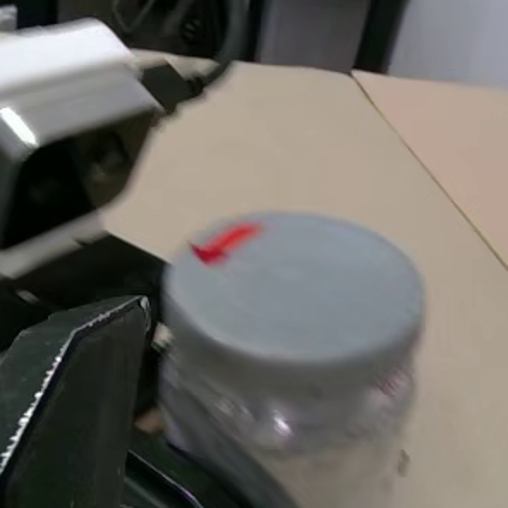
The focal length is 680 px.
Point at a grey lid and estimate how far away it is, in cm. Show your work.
Position in the image: (309, 301)
Edges: (165, 300), (423, 300)
Span in the image = 423 - 165 = 258 px
Physical span: about 4.7 cm
Depth = focal length * physical span / span in the image = 680 * 4.7 / 258 = 12.4 cm
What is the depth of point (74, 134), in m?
0.14
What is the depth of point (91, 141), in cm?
14.9
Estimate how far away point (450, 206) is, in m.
0.52
